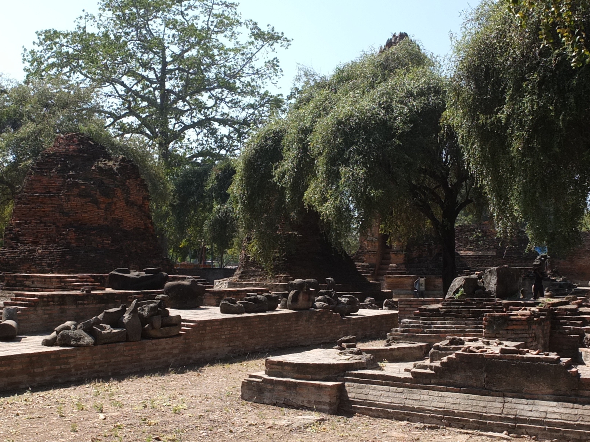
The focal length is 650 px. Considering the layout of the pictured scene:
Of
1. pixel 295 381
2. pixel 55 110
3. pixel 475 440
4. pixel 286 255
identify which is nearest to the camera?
pixel 475 440

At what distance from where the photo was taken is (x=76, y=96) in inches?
1053

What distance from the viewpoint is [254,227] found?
2020cm

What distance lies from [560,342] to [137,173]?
12.9m

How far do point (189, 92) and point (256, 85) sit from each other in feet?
10.4

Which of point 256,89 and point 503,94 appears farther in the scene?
point 256,89

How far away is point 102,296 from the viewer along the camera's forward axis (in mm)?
12693

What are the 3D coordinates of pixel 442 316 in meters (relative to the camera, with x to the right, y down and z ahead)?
(2.32, 1.51, 10.11)

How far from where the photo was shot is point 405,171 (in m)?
15.9

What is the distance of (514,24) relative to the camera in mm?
12512

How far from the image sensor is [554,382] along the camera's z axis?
19.3ft

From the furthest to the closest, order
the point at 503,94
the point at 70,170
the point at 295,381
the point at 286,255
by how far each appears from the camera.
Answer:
the point at 286,255, the point at 70,170, the point at 503,94, the point at 295,381

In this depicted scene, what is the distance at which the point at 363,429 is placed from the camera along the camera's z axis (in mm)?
5979

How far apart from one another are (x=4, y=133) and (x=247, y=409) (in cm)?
2095

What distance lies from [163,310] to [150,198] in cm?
1742

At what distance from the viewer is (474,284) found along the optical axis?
10988 millimetres

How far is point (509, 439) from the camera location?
5.63 meters

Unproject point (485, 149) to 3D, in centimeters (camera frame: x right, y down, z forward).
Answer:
(377, -139, 1300)

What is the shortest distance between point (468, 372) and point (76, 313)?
8143 mm

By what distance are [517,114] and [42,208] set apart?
1169 cm

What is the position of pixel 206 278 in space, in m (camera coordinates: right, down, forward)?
(-4.04, 2.65, 29.69)

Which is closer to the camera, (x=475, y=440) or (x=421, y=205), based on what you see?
(x=475, y=440)

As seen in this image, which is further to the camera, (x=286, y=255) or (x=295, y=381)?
(x=286, y=255)
